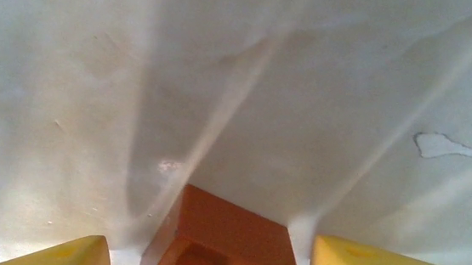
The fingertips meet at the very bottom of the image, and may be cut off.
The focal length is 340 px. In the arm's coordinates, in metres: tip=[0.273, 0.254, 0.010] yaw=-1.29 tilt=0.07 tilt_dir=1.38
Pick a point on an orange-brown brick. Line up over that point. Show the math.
Orange-brown brick: pixel (217, 254)
Going straight down, the gripper lands at: (210, 252)
Gap right in the image ≈ 0.003 m
Gap up in the image ≈ 0.013 m
Image right, in the arm's axes = (cos(yaw), sin(yaw)) = (cos(-1.29), sin(-1.29)) = (0.277, -0.961)
Image up, in the arm's axes = (-sin(yaw), cos(yaw)) = (0.961, 0.277)
Move = gap right × image right + gap up × image up = 0.003 × (0.277, -0.961) + 0.013 × (0.961, 0.277) = (0.013, 0.001) m
Target = tip + move = (0.273, 0.254) + (0.013, 0.001) = (0.286, 0.255) m
Distance to move = √(0.013² + 0.001²) = 0.013 m
Lined up already (within 0.02 m)? 0.013 < 0.02, so yes
